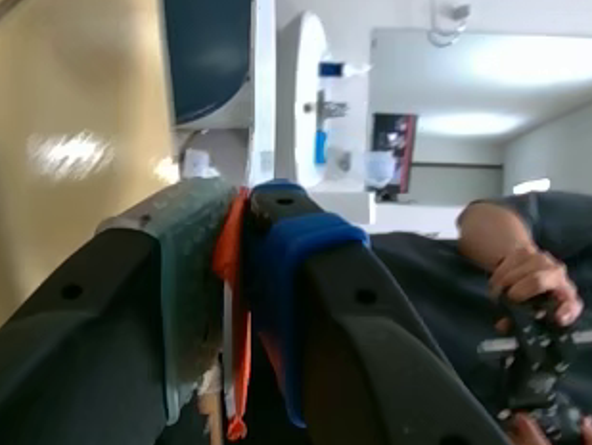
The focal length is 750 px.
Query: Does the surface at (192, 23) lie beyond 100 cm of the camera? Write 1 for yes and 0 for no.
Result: 0
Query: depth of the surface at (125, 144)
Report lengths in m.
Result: around 0.171 m
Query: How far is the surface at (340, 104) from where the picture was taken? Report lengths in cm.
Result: around 253.1 cm
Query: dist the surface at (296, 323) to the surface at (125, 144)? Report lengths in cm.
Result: around 8.8 cm
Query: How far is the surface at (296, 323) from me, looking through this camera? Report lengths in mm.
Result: around 98 mm
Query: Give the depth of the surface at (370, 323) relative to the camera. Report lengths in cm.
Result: around 8.1 cm
